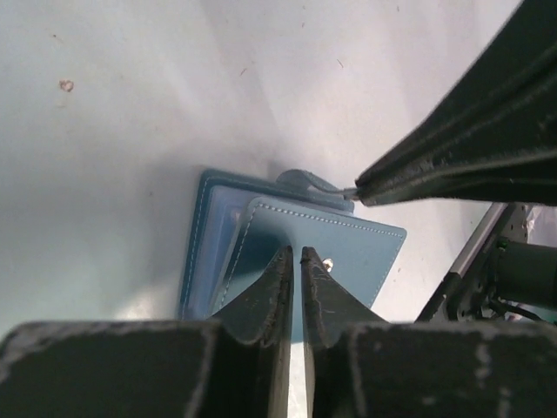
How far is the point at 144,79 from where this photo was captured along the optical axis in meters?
0.145

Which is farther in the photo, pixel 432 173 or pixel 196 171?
pixel 196 171

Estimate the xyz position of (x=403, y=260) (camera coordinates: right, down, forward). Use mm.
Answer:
(96, 40, 280)

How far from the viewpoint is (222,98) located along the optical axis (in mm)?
168

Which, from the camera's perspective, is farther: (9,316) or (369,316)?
(9,316)

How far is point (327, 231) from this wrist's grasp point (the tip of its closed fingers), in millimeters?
23

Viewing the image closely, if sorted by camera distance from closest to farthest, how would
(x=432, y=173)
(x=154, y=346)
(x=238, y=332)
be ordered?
(x=154, y=346) < (x=238, y=332) < (x=432, y=173)

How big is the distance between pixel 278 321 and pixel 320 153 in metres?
0.146

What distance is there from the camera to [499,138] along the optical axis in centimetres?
9.6

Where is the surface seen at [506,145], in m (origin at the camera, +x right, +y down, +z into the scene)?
(0.060, -0.016, 0.094)

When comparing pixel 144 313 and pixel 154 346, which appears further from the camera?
pixel 144 313

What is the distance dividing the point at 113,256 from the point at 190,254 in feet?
0.100

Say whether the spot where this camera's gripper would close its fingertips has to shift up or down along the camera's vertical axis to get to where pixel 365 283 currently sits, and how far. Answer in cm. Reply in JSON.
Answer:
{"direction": "down", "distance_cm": 2.0}

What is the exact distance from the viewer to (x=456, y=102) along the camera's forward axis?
106 millimetres

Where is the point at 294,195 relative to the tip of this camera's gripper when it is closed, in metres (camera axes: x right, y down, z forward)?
(0.000, -0.025, 0.026)

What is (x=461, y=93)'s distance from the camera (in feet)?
0.342

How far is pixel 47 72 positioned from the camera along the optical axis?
0.125 metres

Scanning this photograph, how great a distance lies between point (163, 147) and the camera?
15.2 centimetres

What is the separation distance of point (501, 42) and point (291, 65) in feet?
0.380

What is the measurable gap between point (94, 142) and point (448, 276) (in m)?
0.314

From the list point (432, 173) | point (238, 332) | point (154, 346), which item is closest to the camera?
point (154, 346)

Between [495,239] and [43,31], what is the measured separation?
40.7 centimetres

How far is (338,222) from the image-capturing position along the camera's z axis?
16.7 centimetres

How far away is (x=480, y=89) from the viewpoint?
0.099 meters

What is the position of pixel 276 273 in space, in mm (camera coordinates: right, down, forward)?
(0, 19, 111)

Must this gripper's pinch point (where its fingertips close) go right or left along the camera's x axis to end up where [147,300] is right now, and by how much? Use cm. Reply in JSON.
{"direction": "left", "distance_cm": 6.0}

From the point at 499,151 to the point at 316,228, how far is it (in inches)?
3.20
